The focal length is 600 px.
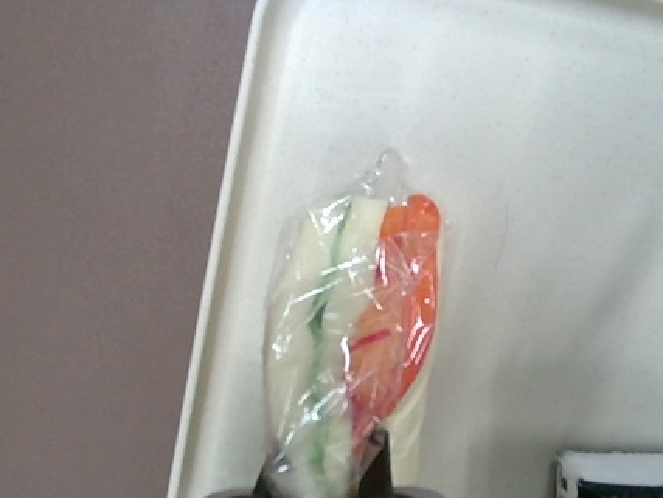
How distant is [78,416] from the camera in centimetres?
22.1

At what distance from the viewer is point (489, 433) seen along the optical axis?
205 millimetres

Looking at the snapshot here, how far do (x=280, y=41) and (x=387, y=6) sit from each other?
0.04m

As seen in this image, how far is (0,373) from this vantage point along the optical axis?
221mm

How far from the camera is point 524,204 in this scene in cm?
19.2

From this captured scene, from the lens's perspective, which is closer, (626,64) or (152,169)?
(626,64)

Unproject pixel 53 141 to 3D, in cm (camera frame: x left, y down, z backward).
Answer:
(9.3, -3.6, -20.6)

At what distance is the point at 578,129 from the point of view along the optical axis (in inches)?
7.34

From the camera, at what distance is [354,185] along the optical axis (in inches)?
7.69

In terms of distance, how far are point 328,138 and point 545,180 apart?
72mm

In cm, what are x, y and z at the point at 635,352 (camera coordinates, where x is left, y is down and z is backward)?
(-10.4, 3.5, -19.6)

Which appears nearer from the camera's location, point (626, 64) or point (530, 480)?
point (626, 64)

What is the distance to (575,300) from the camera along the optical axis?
195mm

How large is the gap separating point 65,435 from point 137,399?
3.1 centimetres

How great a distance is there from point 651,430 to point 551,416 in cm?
3.5

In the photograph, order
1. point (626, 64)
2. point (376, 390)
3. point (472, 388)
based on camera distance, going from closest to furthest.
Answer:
point (376, 390) < point (626, 64) < point (472, 388)

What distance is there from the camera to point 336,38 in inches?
7.44

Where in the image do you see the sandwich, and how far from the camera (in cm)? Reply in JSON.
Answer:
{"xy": [350, 331], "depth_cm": 15.1}
